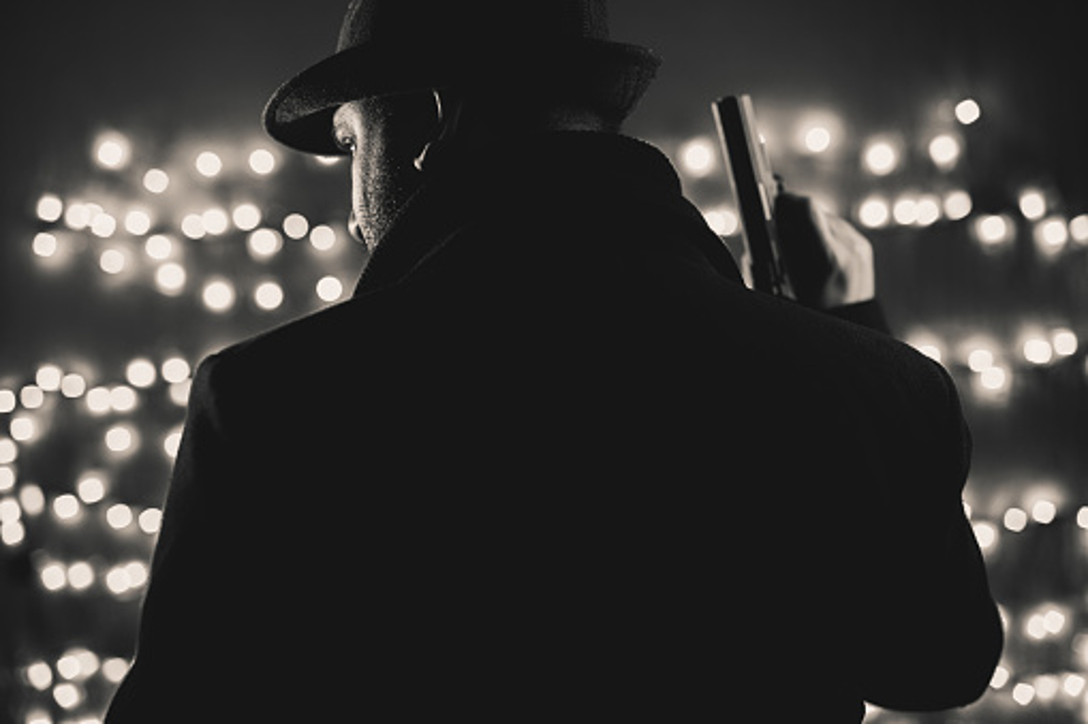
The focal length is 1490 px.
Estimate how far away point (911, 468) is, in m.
0.909
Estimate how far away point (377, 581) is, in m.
0.790
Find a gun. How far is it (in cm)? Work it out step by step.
Location: (753, 193)
Endpoints: (732, 97), (776, 295)
Apparent span = sqrt((776 - 732)**2 + (295 - 97)**2) = 203 px
True span ~ 16.9 cm
Depth = focal length * true span / apparent span = 1490 * 16.9 / 203 = 124.0 cm
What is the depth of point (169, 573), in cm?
78.4
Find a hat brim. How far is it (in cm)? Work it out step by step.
Location: (434, 67)
Endpoints: (268, 105), (657, 58)
Apparent span = sqrt((657 - 268)**2 + (105 - 58)**2) = 392 px
True span ~ 25.6 cm
Depth = focal length * true span / apparent span = 1490 * 25.6 / 392 = 97.3 cm
